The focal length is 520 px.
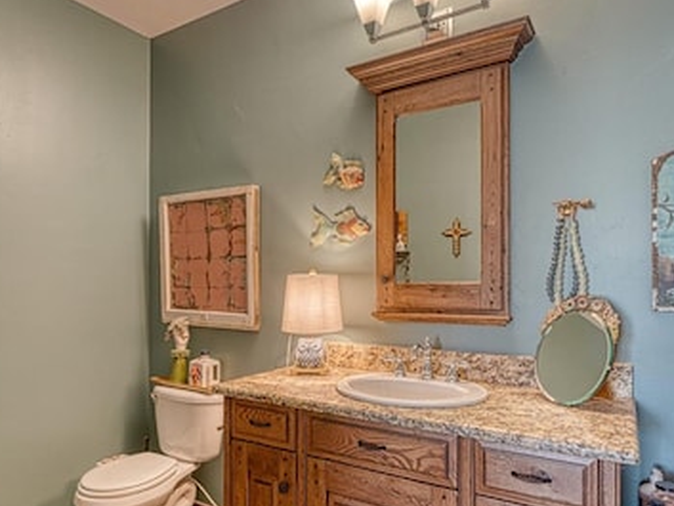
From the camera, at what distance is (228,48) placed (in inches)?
107

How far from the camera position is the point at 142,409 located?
2888mm

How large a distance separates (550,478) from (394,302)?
3.06ft

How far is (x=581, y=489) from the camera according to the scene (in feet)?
4.12

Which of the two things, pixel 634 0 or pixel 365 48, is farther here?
pixel 365 48

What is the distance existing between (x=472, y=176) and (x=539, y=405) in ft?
2.77

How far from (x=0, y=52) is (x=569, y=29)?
7.79 feet

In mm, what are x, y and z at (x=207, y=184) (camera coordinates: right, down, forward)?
(-673, -349, 2743)

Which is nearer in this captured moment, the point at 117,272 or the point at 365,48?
the point at 365,48

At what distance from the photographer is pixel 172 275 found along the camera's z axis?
2870 mm

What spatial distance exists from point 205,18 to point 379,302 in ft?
5.89

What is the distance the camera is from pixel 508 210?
189 cm

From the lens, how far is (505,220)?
1874 mm

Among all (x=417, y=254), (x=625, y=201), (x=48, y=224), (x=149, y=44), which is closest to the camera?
(x=625, y=201)

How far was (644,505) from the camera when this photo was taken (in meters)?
1.48

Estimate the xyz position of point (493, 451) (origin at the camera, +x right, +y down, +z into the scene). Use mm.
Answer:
(420, 535, 1373)

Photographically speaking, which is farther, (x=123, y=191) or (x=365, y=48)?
(x=123, y=191)

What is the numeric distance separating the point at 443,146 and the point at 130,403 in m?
2.14

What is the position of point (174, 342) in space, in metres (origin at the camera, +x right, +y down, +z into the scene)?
(-0.89, 0.50, 2.85)

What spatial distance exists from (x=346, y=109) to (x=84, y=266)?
1.54 meters

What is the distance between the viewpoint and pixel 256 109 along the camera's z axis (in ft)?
8.45

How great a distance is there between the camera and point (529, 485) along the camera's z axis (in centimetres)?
132

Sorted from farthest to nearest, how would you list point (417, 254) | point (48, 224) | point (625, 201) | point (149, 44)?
1. point (149, 44)
2. point (48, 224)
3. point (417, 254)
4. point (625, 201)
